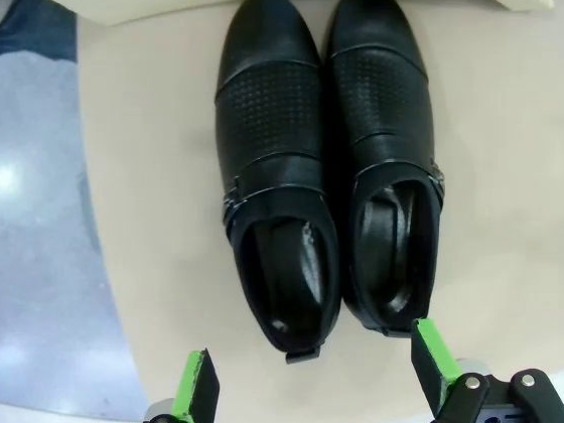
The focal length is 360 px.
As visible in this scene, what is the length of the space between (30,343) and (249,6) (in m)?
1.731

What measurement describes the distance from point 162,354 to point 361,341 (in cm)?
20.5

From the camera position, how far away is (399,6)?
0.256 meters

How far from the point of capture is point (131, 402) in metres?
1.366

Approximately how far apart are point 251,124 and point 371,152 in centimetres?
8.2

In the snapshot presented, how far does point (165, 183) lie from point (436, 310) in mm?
289

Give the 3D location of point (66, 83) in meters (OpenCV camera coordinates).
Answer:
(-0.773, -0.476, 1.104)

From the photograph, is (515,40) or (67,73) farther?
(67,73)

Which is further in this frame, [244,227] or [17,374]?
[17,374]

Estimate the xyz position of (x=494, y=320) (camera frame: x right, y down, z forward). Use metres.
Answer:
(0.236, 0.118, 0.344)

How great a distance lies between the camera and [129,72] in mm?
286

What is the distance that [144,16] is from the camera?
0.274 meters

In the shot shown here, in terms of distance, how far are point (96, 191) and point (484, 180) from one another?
365mm

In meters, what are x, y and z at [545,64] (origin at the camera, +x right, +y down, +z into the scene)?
(0.268, -0.158, 0.285)

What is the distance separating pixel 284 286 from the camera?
0.246 meters

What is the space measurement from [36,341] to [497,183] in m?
1.774

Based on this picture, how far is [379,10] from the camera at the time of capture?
0.249 meters

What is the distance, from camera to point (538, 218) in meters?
0.319

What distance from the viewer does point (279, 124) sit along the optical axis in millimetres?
235

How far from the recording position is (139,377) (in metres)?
0.350

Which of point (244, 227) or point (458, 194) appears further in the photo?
point (458, 194)

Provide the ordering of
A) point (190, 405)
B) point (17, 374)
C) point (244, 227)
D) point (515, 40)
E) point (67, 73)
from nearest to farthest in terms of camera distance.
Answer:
1. point (190, 405)
2. point (244, 227)
3. point (515, 40)
4. point (67, 73)
5. point (17, 374)

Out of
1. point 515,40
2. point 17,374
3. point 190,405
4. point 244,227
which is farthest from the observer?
point 17,374
